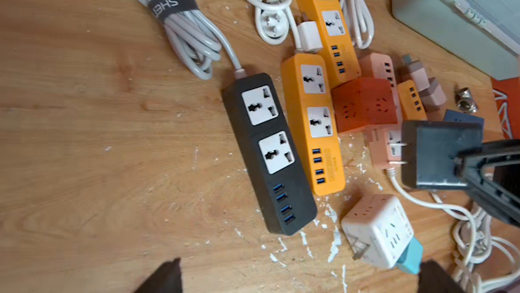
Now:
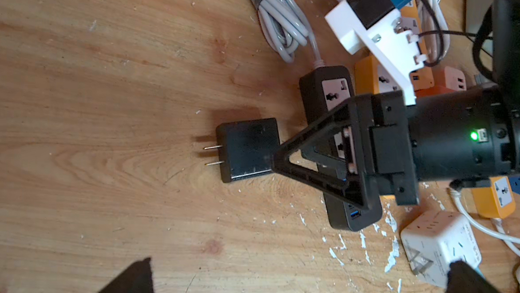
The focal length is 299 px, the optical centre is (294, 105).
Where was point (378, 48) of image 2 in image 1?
moved
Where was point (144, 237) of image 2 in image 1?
[61, 292]
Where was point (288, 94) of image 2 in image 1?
[211, 110]
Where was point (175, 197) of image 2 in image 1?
[92, 243]
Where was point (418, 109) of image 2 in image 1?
moved
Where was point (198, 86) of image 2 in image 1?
[105, 120]
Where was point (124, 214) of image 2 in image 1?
[32, 275]
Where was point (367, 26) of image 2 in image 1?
moved
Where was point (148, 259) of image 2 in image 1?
out of view
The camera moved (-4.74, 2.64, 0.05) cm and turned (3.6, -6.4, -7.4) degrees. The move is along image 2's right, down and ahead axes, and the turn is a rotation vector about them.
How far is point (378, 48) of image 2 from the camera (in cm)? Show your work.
Match in image 1: it moved, so can't triangulate
Depth ≈ 22.3 cm
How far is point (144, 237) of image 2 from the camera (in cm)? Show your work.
Match in image 1: (61, 292)
Lens distortion: small, but non-square pixels can throw off triangulation
Depth ≈ 22.8 cm
